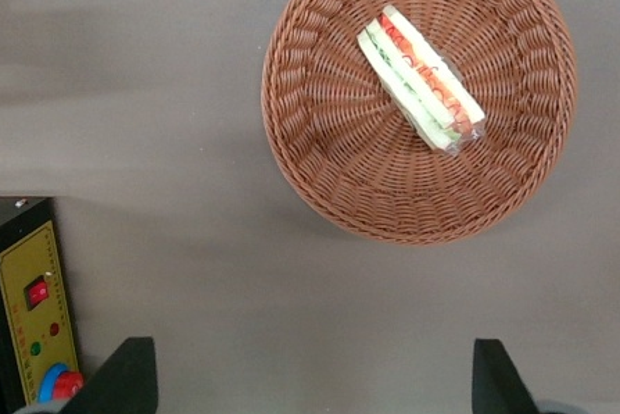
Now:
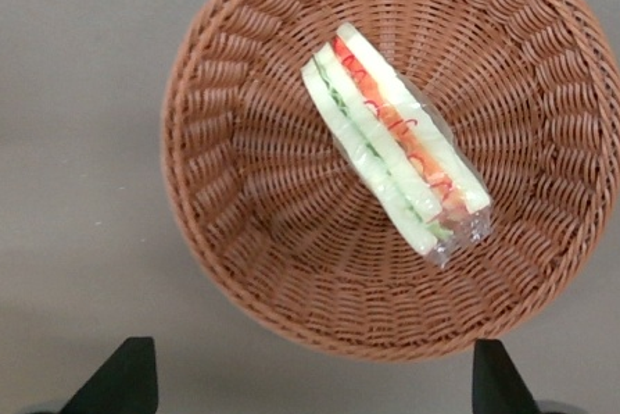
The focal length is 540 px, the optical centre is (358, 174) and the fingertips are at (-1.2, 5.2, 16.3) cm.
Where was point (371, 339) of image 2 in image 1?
[400, 229]
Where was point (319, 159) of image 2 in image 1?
[366, 100]
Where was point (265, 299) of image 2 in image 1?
[327, 198]
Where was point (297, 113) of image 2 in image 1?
[351, 67]
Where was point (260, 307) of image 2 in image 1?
[323, 203]
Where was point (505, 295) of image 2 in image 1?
[494, 198]
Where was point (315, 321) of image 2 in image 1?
[361, 216]
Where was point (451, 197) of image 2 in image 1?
[460, 112]
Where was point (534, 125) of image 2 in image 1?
[516, 79]
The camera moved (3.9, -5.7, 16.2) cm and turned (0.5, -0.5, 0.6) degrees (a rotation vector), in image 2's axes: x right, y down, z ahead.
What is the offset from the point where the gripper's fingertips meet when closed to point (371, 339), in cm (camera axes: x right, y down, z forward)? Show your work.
Match in image 1: (400, 229)
Lens distortion: small
Corrected for the turn = (400, 229) rotated by (-0.5, 0.5, -0.6) degrees = (405, 233)
Shift in y = 233 - 339 = -106 px
Pixels from centre = 233 - 174 = 59 px
Depth = (focal length · move down - pixels from centre · move ahead) / shift = (540 · (-5.7) - 59 · 16.2) / (-106) = (-3078 - 955.8) / (-106) = -4033.8 / (-106) = 38.1 cm
Right of the camera = (x - centre x) · depth / focal length = (371 - 358) · 38.1 / 540 = 0.9 cm
Down from the camera = (y - centre y) · depth / focal length = (339 - 174) · 38.1 / 540 = 11.6 cm
Offset = (right, down, depth) - fingertips = (0.9, 11.6, 38.1) - (-1.2, 5.2, 16.3) = (2.1, 6.4, 21.8) cm
Would closing now pinch that exact spot? no
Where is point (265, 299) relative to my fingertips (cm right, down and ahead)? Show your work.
Match in image 1: (327, 198)
Lens distortion: small
Corrected for the turn = (327, 198) rotated by (-0.5, 0.5, -0.6) degrees = (332, 203)
Shift in y = 203 - 299 = -96 px
Pixels from centre = 203 - 174 = 29 px
Depth = (focal length · move down - pixels from centre · move ahead) / shift = (540 · (-5.7) - 29 · 16.2) / (-96) = (-3078 - 469.8) / (-96) = -3547.8 / (-96) = 37.0 cm
Right of the camera = (x - centre x) · depth / focal length = (265 - 358) · 37.0 / 540 = -6.4 cm
Down from the camera = (y - centre y) · depth / focal length = (299 - 174) · 37.0 / 540 = 8.6 cm
Offset = (right, down, depth) - fingertips = (-6.4, 8.6, 37.0) - (-1.2, 5.2, 16.3) = (-5.2, 3.4, 20.7) cm
Would closing now pinch that exact spot? no
